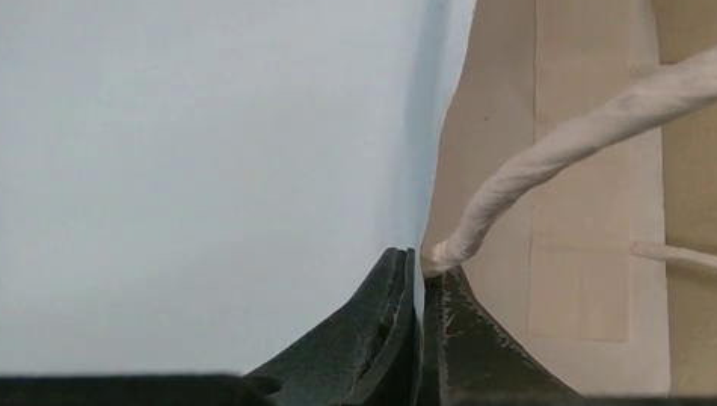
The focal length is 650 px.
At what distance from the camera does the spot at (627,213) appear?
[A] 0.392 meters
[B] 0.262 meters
[B] 0.262 meters
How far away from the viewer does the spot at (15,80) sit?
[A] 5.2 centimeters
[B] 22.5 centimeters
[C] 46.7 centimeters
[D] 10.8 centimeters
[B] 22.5 centimeters
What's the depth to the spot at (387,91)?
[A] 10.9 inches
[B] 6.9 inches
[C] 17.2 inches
[B] 6.9 inches
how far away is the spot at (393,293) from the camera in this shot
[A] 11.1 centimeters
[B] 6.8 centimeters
[A] 11.1 centimeters
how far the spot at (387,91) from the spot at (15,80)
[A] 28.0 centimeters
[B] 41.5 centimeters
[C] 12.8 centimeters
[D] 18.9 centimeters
[C] 12.8 centimeters
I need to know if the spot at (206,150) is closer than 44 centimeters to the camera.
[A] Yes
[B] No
[A] Yes
